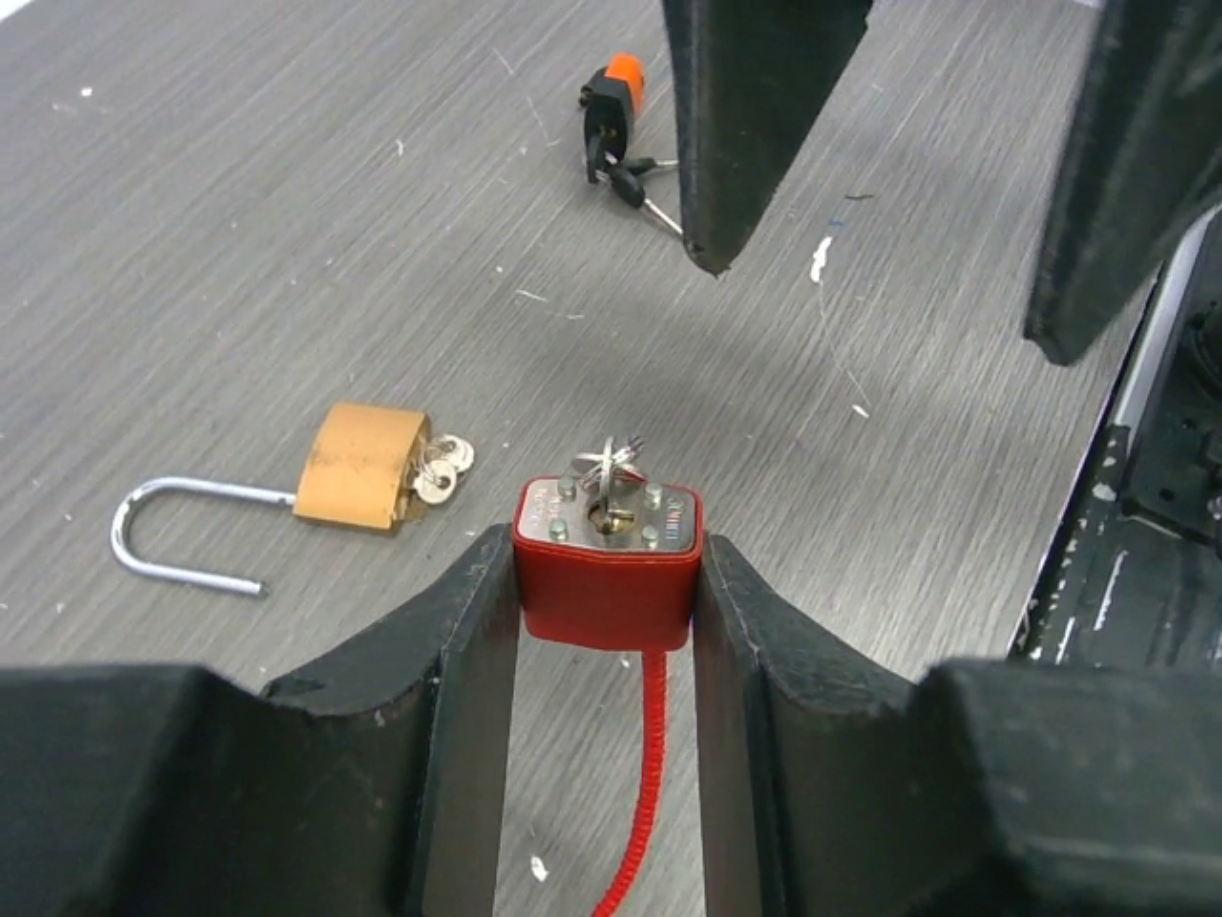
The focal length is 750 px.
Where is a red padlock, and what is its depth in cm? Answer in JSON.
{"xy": [608, 543], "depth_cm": 12.8}
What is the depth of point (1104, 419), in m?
0.346
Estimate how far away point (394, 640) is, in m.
0.088
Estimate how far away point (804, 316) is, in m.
0.371
